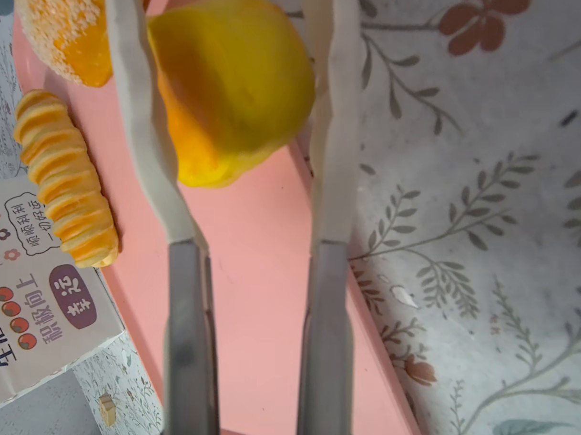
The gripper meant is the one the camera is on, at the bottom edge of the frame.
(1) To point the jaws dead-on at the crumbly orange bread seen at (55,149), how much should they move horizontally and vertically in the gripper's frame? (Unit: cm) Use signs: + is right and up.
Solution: [-16.1, 3.4]
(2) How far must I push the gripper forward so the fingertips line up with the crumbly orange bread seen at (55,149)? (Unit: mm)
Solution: 203
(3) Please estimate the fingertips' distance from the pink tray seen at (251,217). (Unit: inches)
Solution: 3.8
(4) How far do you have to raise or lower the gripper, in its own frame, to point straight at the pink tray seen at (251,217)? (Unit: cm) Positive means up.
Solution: 2.4
